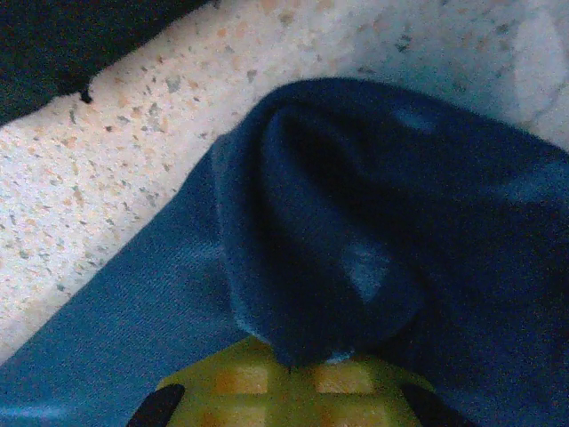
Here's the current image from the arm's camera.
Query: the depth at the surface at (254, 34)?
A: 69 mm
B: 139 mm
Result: A
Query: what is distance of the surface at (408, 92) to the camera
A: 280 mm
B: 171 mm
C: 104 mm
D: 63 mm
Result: D
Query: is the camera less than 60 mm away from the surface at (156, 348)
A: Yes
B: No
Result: B
